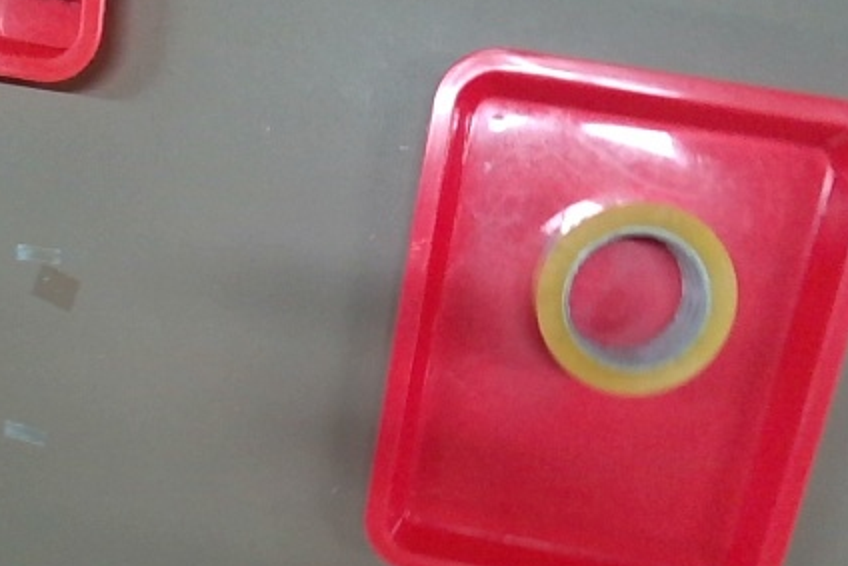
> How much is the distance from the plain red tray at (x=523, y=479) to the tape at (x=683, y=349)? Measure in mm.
About 136 millimeters.
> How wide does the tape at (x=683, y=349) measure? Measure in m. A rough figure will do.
I'd put it at 0.12 meters.
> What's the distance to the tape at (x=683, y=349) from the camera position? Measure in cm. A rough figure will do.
Roughly 46 centimeters from the viewpoint.
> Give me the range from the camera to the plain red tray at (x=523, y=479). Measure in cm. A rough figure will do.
52 centimeters or so.
